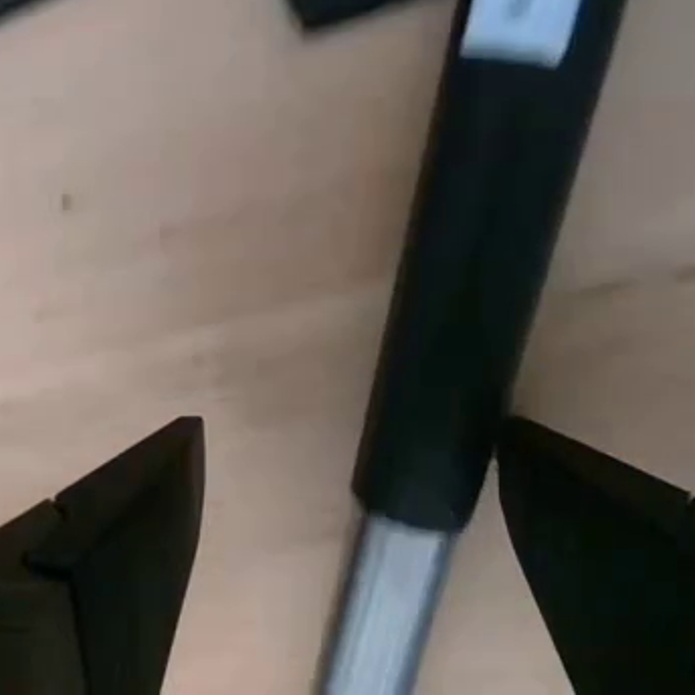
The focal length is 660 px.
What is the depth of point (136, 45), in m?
0.106
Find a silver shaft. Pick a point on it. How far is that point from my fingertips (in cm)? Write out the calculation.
Where the fingertips would meet: at (354, 451), depth: about 11.0 cm
Silver shaft: at (403, 554), depth: about 10.6 cm
Forward = object depth - fingertip depth = 10.6 - 11.0 = -0.4 cm
Right of the fingertips: about 0.7 cm
Down from the fingertips: about 1.6 cm
Straight-line distance = sqrt(forward^2 + right^2 + down^2) = sqrt((-0.4)^2 + 0.7^2 + 1.6^2) = 1.8 cm
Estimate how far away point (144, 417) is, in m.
0.126
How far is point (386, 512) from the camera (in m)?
0.102
